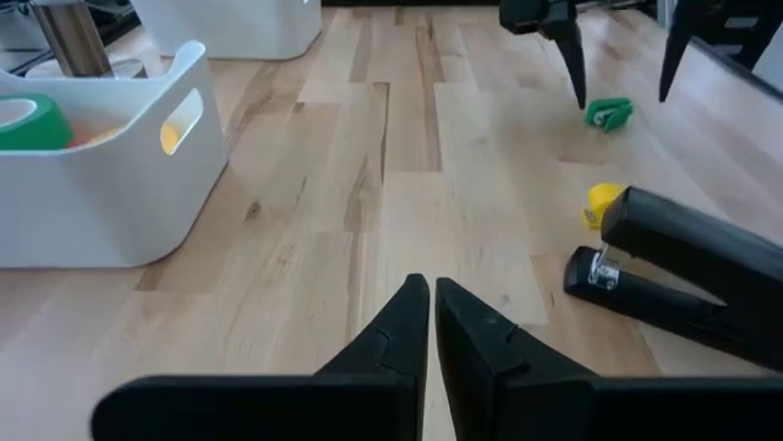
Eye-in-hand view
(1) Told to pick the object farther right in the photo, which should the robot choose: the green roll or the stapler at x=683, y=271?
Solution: The stapler.
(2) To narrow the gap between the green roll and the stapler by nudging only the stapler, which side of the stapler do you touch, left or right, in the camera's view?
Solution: Right.
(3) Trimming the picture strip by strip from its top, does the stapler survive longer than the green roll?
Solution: Yes.
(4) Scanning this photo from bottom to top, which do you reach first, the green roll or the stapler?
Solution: The stapler.
